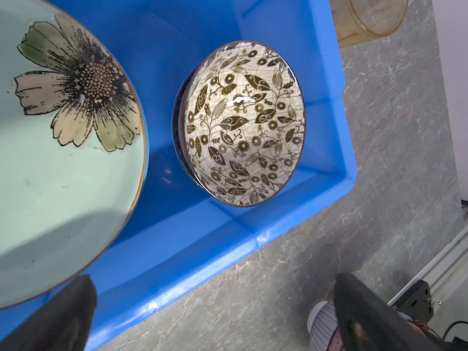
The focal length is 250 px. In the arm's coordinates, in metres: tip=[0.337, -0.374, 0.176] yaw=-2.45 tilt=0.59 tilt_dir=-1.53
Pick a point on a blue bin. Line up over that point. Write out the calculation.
Blue bin: at (196, 237)
Where the gripper would land: (146, 205)
Offset right in the image ≈ 0.029 m
Offset up in the image ≈ -0.015 m
Image right, in the arm's axes = (cos(yaw), sin(yaw)) = (cos(-2.45), sin(-2.45)) = (-0.770, -0.638)
Image up, in the arm's axes = (-sin(yaw), cos(yaw)) = (0.638, -0.770)
Move = offset right × image right + offset up × image up = 0.029 × (-0.770, -0.638) + (-0.015) × (0.638, -0.770) = (-0.032, -0.007) m
Target = tip + move = (0.337, -0.374) + (-0.032, -0.007) = (0.305, -0.381) m
Distance to move = √((-0.032)² + (-0.007)²) = 0.033 m
Already lined up (within 0.02 m)? 0.033 ≥ 0.02, so no
